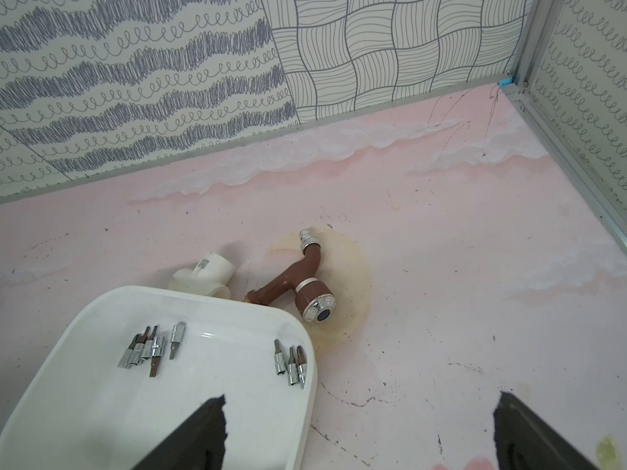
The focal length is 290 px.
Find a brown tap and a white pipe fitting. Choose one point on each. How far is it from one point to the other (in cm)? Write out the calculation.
Brown tap: pixel (305, 285), depth ~ 29.6 cm
White pipe fitting: pixel (206, 272), depth ~ 31.4 cm
Offset across the image ~ 11.2 cm
Depth offset = 31.4 - 29.6 = 1.8 cm
Distance = sqrt(offset across the image**2 + depth offset**2) = sqrt(11.2**2 + 1.8**2) = 11.3 cm
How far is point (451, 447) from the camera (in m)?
0.245
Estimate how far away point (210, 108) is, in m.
0.448
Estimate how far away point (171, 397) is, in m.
0.287
